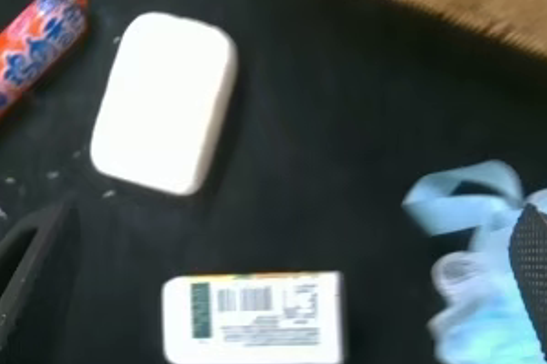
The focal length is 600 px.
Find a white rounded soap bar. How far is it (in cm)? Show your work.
Location: (172, 74)
Edge pixels: (141, 183), (190, 20)
Apparent span = √((190 - 141)² + (183 - 20)²) = 170 px
True span ≈ 8.6 cm
Depth = focal length × true span / apparent span = 600 × 8.6 / 170 = 30.4 cm
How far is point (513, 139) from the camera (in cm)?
28.4
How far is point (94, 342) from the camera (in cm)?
32.1
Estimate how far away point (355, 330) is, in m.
0.29
